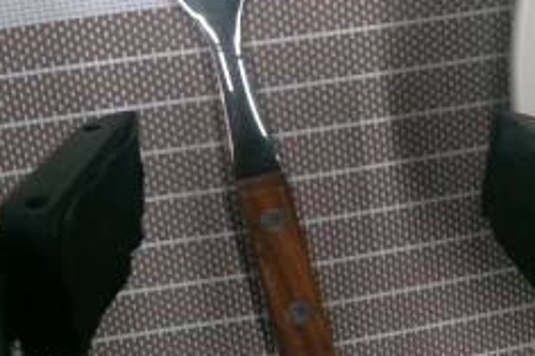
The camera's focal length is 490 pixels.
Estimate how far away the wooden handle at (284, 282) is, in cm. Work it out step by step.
Real size ≈ 1.4 cm
Edge pixels: (264, 288), (314, 274)
Size in pixels = √((314 − 264)² + (288 − 274)²) = 52 px
Depth = focal length × real size ÷ size in pixels = 490 × 1.4 ÷ 52 = 13.2 cm
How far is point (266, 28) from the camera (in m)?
0.13
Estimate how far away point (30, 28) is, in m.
0.13
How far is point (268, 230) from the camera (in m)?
0.13
